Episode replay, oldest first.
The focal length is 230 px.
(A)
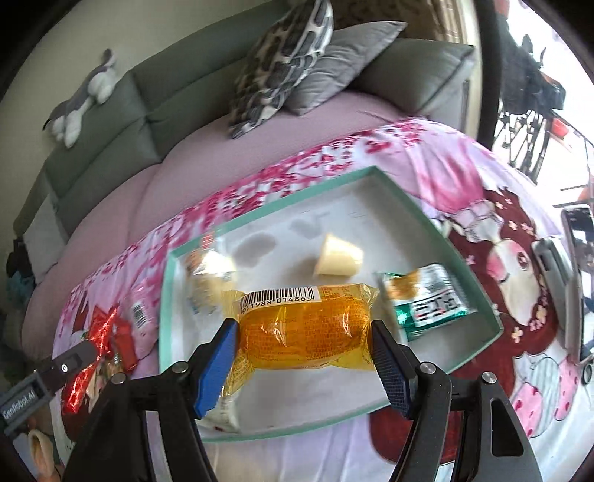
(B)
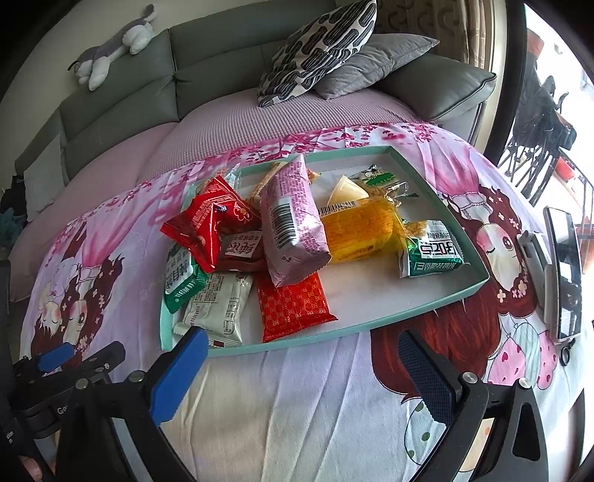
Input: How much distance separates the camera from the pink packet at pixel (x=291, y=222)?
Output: Looks like 6.1 inches.
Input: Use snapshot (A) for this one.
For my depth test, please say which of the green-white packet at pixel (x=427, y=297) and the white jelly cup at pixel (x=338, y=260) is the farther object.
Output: Probably the white jelly cup.
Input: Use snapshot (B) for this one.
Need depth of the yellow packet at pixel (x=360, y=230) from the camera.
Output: The depth is 7.1 inches.
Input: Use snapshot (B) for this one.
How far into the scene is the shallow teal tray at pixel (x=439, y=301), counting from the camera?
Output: Estimated at 6.0 inches.
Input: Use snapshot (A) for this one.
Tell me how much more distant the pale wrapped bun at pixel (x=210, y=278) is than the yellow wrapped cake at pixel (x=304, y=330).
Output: About 3.7 inches.
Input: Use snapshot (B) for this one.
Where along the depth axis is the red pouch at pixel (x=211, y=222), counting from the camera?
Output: Looks like 6.8 inches.
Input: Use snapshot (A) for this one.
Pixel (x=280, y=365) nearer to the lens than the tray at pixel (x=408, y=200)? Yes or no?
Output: Yes.
